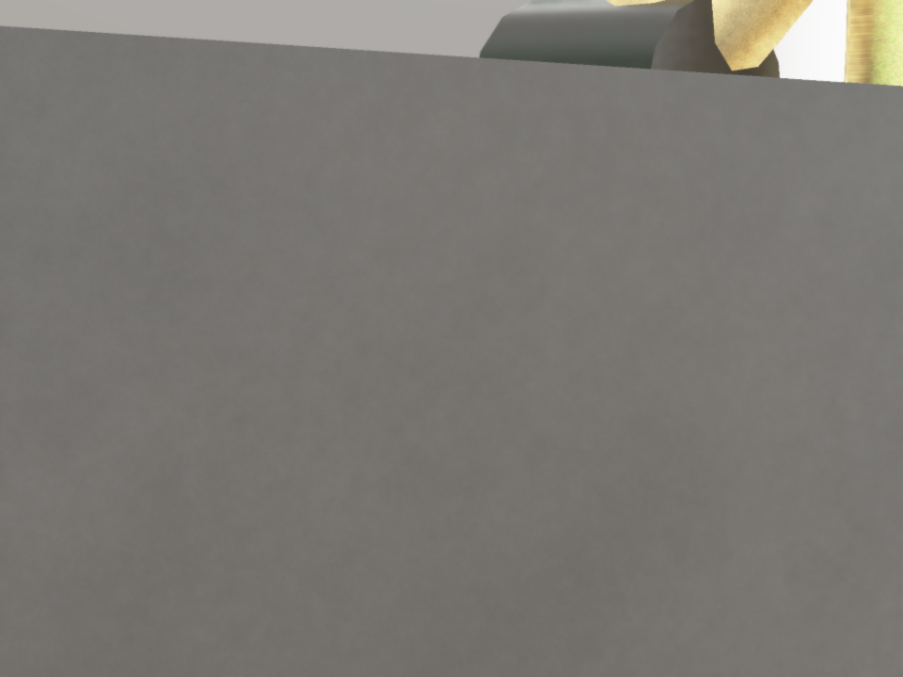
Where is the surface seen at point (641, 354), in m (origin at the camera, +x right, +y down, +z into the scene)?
(0.052, 0.004, 0.503)

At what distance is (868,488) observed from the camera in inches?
21.66

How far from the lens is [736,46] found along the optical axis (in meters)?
0.876

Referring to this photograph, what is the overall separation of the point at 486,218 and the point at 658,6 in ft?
1.378

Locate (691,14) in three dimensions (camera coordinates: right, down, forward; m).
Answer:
(0.112, -0.151, 0.857)

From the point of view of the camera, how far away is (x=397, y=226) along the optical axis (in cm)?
46.1

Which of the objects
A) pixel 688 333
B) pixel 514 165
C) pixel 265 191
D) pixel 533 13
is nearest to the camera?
pixel 265 191

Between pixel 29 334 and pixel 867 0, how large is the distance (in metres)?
0.564

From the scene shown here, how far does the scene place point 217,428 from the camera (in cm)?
44.3

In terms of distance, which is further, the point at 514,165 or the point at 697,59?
the point at 697,59

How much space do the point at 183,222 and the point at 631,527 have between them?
0.157m

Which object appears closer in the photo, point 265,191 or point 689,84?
point 265,191

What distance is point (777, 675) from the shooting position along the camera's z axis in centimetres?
54.0

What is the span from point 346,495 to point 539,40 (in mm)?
478

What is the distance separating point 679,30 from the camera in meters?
0.852

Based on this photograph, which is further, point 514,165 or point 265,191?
point 514,165

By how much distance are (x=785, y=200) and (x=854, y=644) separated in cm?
13.8

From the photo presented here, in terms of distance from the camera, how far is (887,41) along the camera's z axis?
2.839 ft

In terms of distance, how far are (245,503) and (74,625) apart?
50 mm

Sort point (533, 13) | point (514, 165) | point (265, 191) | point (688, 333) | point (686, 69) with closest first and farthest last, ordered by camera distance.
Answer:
point (265, 191), point (514, 165), point (688, 333), point (686, 69), point (533, 13)

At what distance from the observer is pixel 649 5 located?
871mm

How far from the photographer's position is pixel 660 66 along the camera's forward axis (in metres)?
0.845

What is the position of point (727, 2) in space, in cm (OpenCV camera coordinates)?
(13.0, -15.8, 86.6)
